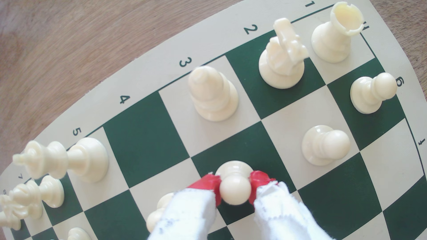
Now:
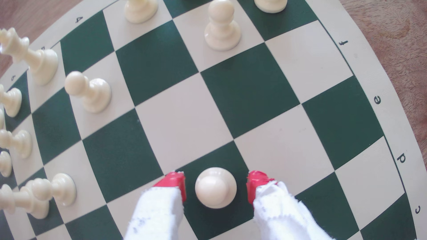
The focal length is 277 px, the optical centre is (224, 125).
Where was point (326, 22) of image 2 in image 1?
[412, 118]
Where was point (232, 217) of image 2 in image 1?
out of view
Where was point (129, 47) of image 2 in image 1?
[210, 153]
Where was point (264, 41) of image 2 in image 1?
[361, 150]
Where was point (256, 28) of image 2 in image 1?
[354, 134]
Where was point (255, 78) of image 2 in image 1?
[349, 192]
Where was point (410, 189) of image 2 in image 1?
out of view
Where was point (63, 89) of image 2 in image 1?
[123, 192]
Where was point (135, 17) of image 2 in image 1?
[214, 114]
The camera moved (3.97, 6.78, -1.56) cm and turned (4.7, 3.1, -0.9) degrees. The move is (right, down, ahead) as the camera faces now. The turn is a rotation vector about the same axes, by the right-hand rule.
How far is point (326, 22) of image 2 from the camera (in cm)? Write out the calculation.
In image 1: (412, 118)
Lens distortion: too large to triangulate
Depth ≈ 13.9 cm
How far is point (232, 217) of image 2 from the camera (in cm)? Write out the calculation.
In image 1: out of view, so can't triangulate
Depth ≈ 12.4 cm
